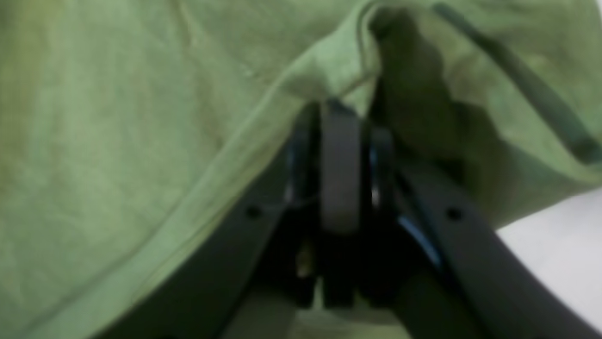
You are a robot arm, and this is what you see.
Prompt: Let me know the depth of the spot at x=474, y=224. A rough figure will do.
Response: approx. 8 cm

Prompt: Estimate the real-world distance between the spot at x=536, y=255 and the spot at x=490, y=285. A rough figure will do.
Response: approx. 8 cm

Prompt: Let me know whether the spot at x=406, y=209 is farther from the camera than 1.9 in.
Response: yep

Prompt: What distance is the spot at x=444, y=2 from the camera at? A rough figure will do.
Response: approx. 12 cm

